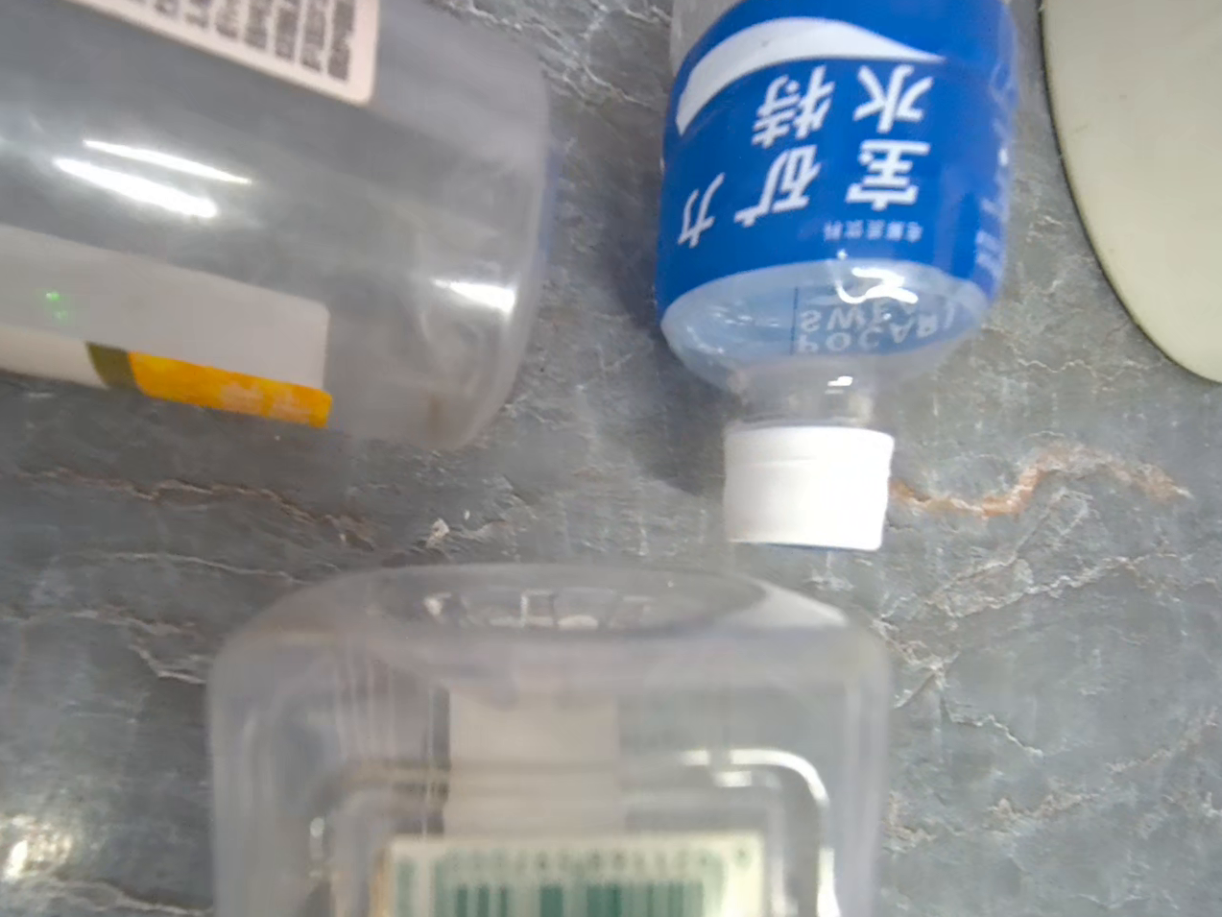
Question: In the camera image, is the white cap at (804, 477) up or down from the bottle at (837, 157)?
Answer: Down

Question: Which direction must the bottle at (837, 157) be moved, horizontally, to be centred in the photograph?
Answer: Left

